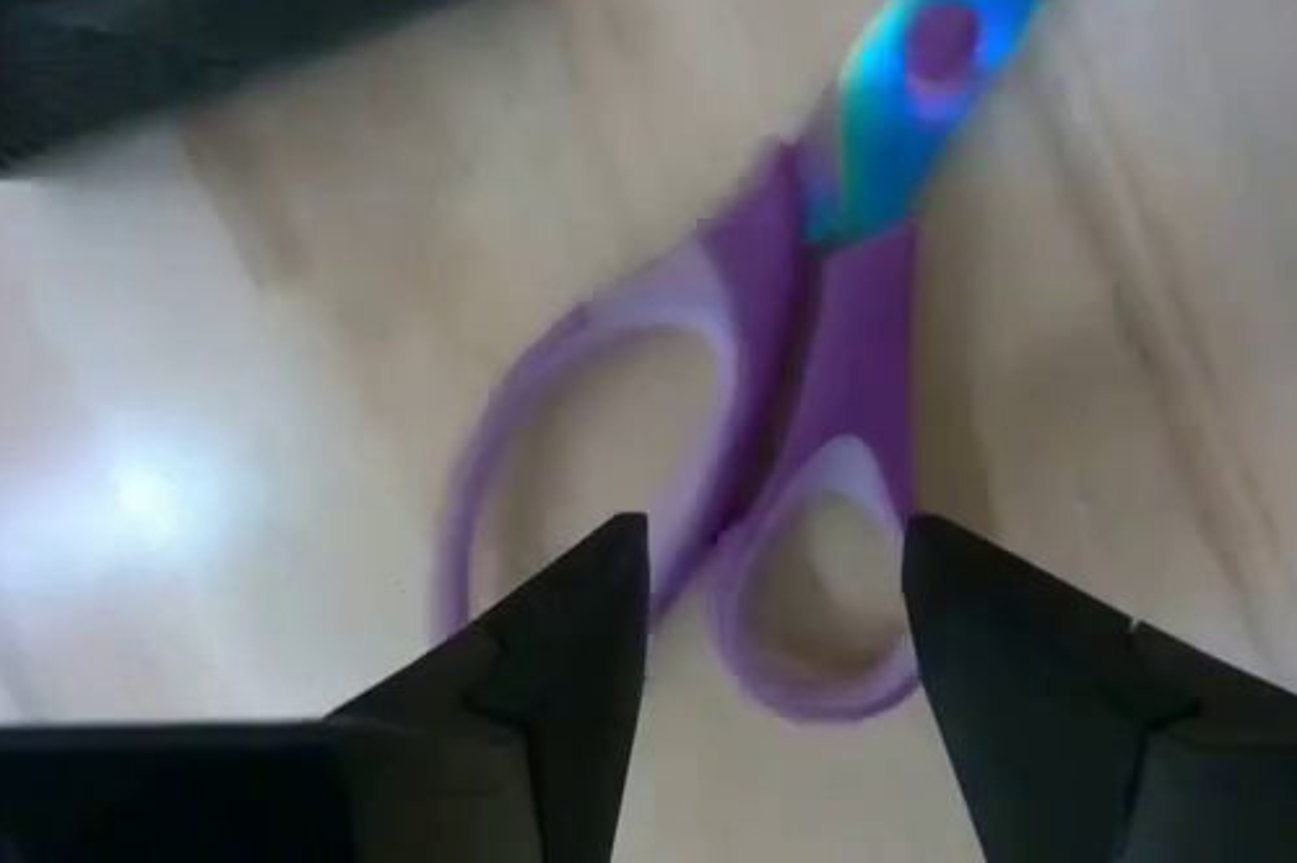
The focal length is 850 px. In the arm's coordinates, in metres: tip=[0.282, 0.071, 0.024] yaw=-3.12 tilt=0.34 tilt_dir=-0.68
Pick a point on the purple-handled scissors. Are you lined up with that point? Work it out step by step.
Purple-handled scissors: pixel (749, 471)
Spot straight below the gripper: (805, 512)
Error right in the image ≈ -0.009 m
Error up in the image ≈ 0.006 m
Image right, in the arm's axes = (cos(yaw), sin(yaw)) = (cos(-3.12), sin(-3.12)) = (-1.000, -0.022)
Image up, in the arm's axes = (-sin(yaw), cos(yaw)) = (0.022, -1.000)
Move = error right × image right + error up × image up = -0.009 × (-1.000, -0.022) + 0.006 × (0.022, -1.000) = (0.009, -0.006) m
Goal = tip + move = (0.282, 0.071) + (0.009, -0.006) = (0.291, 0.065) m
Length of the move = √(0.009² + (-0.006)²) = 0.011 m
Lined up (within 0.02 m)? 0.011 < 0.02, so yes
